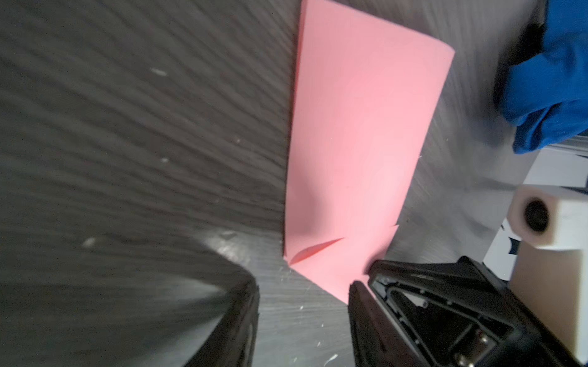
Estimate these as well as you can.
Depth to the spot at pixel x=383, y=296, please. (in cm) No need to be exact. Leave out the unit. 15
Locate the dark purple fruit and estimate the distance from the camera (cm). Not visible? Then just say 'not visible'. not visible
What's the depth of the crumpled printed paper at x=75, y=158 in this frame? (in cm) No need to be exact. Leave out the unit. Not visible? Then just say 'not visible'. not visible
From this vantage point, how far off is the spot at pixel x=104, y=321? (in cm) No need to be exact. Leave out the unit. 7
